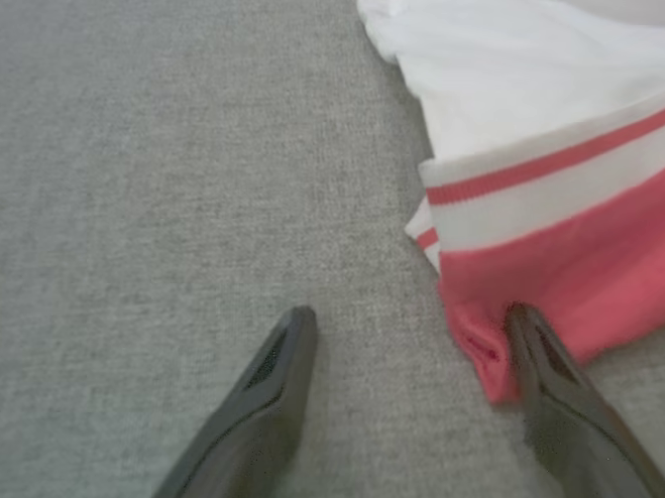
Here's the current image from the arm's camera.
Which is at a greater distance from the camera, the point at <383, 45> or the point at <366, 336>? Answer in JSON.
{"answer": "point at <383, 45>"}

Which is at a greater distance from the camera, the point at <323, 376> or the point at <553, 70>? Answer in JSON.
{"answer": "point at <553, 70>"}

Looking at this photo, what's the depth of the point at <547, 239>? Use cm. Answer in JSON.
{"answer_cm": 9.4}

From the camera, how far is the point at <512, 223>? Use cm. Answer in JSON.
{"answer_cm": 9.5}

